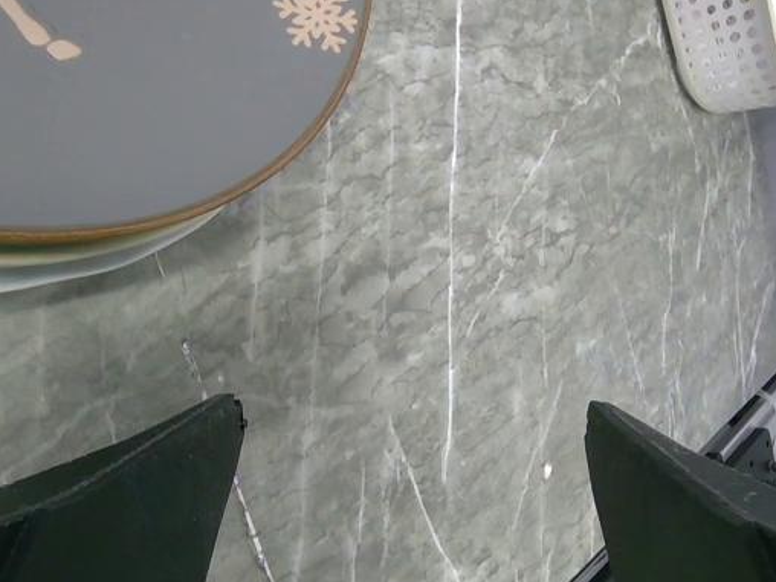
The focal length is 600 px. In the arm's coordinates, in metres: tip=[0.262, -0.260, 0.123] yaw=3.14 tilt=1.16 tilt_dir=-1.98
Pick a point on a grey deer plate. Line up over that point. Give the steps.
Grey deer plate: at (124, 101)
Where the gripper would land: (232, 410)
Error right in the image ≈ -0.062 m
Error up in the image ≈ 0.074 m
Image right, in the arm's axes = (cos(yaw), sin(yaw)) = (cos(3.14), sin(3.14)) = (-1.000, 0.002)
Image up, in the arm's axes = (-sin(yaw), cos(yaw)) = (-0.002, -1.000)
Move = error right × image right + error up × image up = -0.062 × (-1.000, 0.002) + 0.074 × (-0.002, -1.000) = (0.062, -0.074) m
Target = tip + move = (0.262, -0.260) + (0.062, -0.074) = (0.324, -0.334) m
Length of the move = √(0.062² + (-0.074)²) = 0.097 m
Lined up to begin with (within 0.02 m)? 0.097 ≥ 0.02, so no
